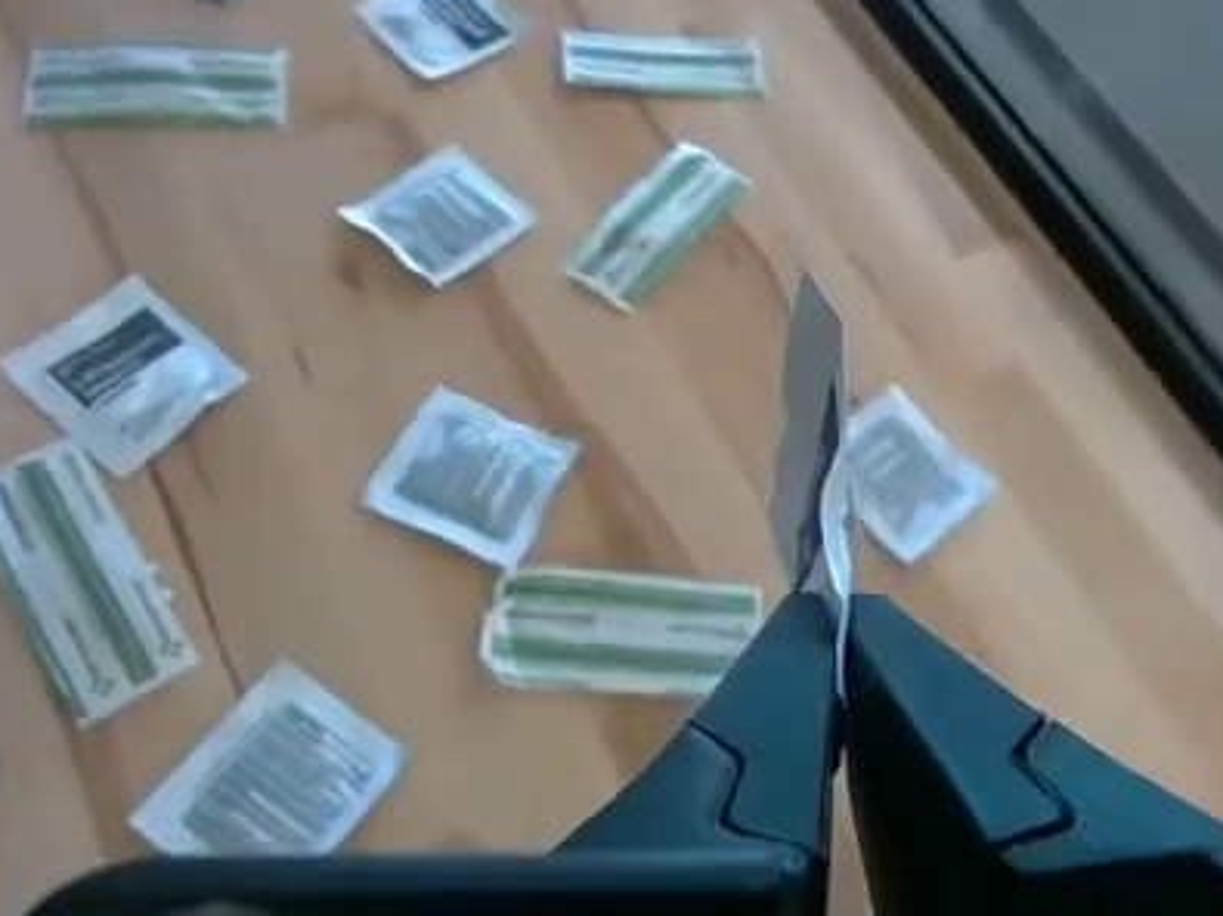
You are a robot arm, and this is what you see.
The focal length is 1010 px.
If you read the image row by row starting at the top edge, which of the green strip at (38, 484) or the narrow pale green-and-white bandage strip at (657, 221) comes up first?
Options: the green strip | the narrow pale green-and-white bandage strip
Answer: the narrow pale green-and-white bandage strip
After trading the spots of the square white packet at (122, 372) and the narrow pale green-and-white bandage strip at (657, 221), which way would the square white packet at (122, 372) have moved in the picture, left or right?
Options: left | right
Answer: right
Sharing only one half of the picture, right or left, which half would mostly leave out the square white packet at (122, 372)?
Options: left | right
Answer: right
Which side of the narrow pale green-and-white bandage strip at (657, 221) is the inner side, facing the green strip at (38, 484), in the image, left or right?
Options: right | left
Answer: left
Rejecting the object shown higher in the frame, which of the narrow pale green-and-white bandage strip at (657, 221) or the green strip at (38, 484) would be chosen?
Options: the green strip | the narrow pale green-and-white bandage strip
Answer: the green strip
